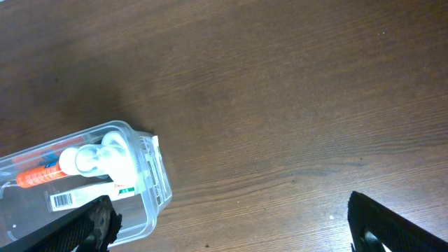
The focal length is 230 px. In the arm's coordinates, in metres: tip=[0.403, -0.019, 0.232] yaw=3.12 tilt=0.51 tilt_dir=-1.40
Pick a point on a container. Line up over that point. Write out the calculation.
Container: at (30, 205)
Going straight down, the gripper lands at: (240, 160)
Gap right in the image ≈ -0.345 m
Gap up in the image ≈ -0.078 m
Image right, in the arm's axes = (cos(yaw), sin(yaw)) = (cos(3.12), sin(3.12)) = (-1.000, 0.022)
Image up, in the arm's axes = (-sin(yaw), cos(yaw)) = (-0.022, -1.000)
Move = gap right × image right + gap up × image up = -0.345 × (-1.000, 0.022) + (-0.078) × (-0.022, -1.000) = (0.347, 0.070) m
Target = tip + move = (0.403, -0.019) + (0.347, 0.070) = (0.750, 0.051) m
Length of the move = √(0.347² + 0.070²) = 0.354 m
Lined up before the move (within 0.02 m)? 0.354 ≥ 0.02, so no
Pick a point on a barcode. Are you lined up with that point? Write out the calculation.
Barcode: at (63, 199)
Going straight down, the gripper lands at: (240, 160)
Gap right in the image ≈ -0.237 m
Gap up in the image ≈ -0.051 m
Image right, in the arm's axes = (cos(yaw), sin(yaw)) = (cos(3.12), sin(3.12)) = (-1.000, 0.022)
Image up, in the arm's axes = (-sin(yaw), cos(yaw)) = (-0.022, -1.000)
Move = gap right × image right + gap up × image up = -0.237 × (-1.000, 0.022) + (-0.051) × (-0.022, -1.000) = (0.238, 0.046) m
Target = tip + move = (0.403, -0.019) + (0.238, 0.046) = (0.641, 0.027) m
Length of the move = √(0.238² + 0.046²) = 0.242 m
Lined up (within 0.02 m)? 0.242 ≥ 0.02, so no
